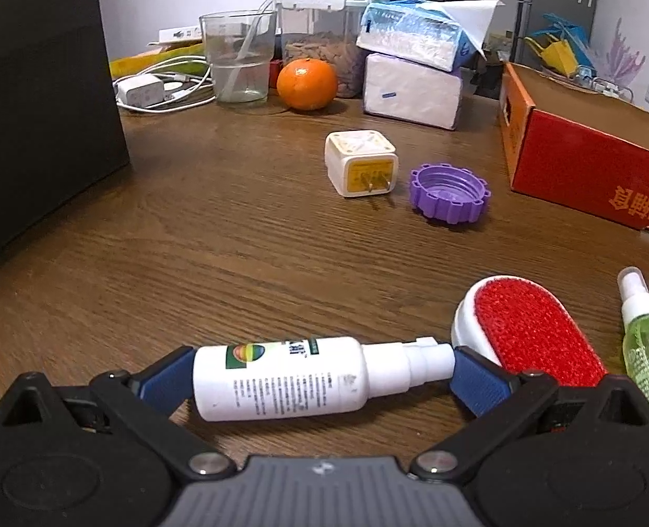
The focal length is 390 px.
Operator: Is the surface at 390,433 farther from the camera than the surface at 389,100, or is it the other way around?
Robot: My answer is the surface at 389,100.
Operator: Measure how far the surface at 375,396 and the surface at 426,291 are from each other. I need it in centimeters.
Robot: Just about 8.0cm.
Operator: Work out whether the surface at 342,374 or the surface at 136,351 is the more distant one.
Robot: That's the surface at 136,351.
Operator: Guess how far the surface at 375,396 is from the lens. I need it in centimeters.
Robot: That's 13.7cm.
